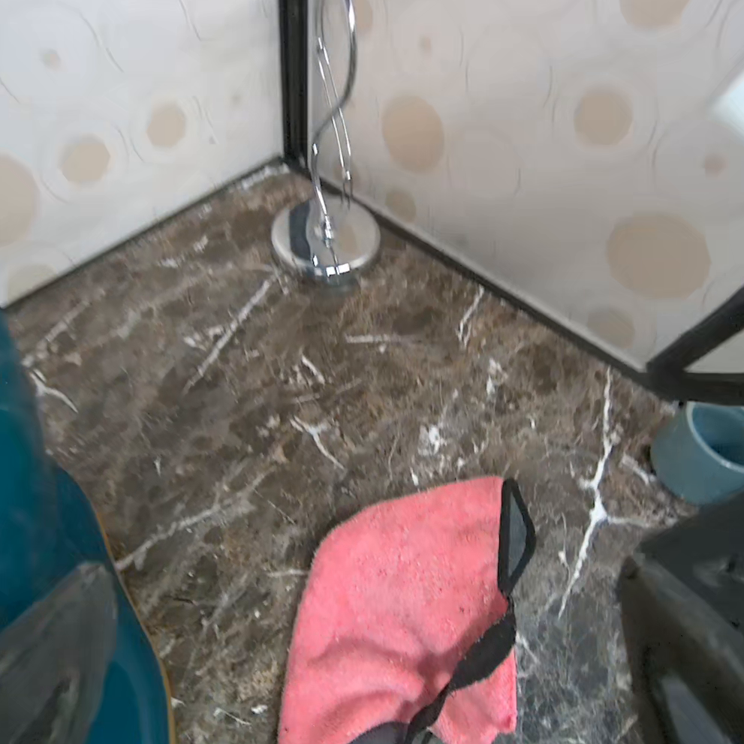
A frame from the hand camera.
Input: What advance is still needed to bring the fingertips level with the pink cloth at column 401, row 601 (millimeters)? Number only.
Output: 181
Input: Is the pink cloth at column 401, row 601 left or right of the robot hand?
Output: right
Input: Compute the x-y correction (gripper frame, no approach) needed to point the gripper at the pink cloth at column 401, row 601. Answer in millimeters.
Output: right 29, down 268
